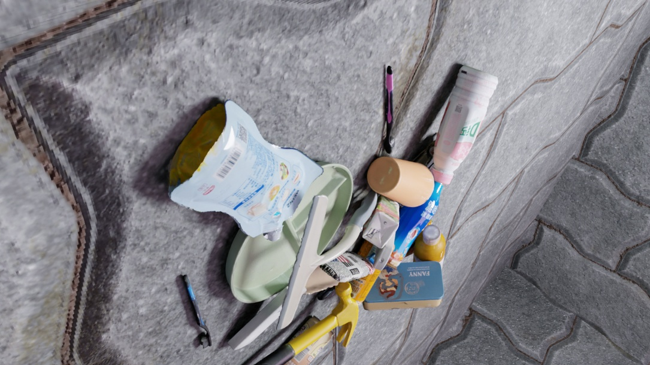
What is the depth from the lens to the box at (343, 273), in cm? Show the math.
Edge pixels: (305, 287), (372, 266)
True size across the line of sight ≈ 11.7 cm
Size in the image = √((372 - 305)² + (287 - 266)²) = 70 px
Focal length ≈ 550 px
Depth = focal length · true size / size in the image = 550 · 11.7 / 70 = 91.9 cm
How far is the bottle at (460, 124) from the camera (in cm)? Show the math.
Edge pixels: (479, 70), (438, 182)
True size across the line of sight ≈ 20.3 cm
Size in the image = √((479 - 438)² + (182 - 70)²) = 119 px
Depth = focal length · true size / size in the image = 550 · 20.3 / 119 = 93.8 cm
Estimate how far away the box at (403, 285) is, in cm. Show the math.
Edge pixels: (365, 298), (443, 294)
True size across the line of sight ≈ 16.4 cm
Size in the image = √((443 - 365)² + (298 - 294)²) = 78 px
Depth = focal length · true size / size in the image = 550 · 16.4 / 78 = 115.6 cm
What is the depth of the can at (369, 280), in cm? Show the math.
Edge pixels: (391, 238), (360, 303)
True size across the line of sight ≈ 14.0 cm
Size in the image = √((391 - 360)² + (303 - 238)²) = 72 px
Depth = focal length · true size / size in the image = 550 · 14.0 / 72 = 106.9 cm
